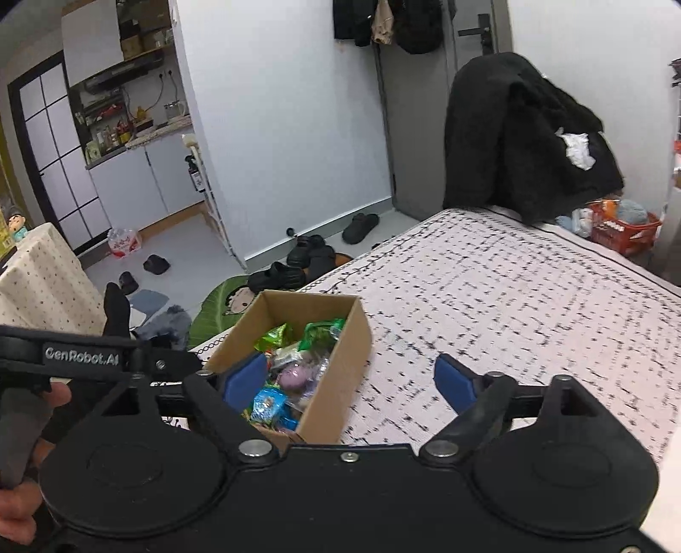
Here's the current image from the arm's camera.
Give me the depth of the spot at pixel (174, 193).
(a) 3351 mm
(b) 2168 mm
b
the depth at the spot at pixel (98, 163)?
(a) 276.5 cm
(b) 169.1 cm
b
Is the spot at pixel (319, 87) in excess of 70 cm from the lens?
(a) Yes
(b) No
a
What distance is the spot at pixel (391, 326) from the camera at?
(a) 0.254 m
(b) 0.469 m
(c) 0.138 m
b
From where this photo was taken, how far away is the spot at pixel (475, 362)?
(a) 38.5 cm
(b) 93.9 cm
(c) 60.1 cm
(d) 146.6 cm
a
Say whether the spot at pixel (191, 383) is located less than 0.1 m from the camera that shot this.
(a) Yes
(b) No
a
